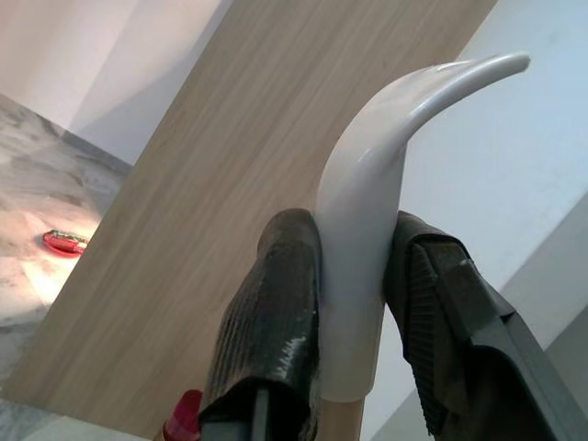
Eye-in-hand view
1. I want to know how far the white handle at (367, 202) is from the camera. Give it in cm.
Approx. 8.1 cm
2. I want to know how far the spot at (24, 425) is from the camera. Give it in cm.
Approx. 82.8 cm
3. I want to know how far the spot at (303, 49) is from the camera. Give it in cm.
Approx. 72.6 cm
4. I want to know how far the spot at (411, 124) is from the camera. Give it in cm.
Approx. 7.5 cm
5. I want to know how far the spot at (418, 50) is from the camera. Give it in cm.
Approx. 79.7 cm
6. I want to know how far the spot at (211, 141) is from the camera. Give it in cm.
Approx. 75.5 cm
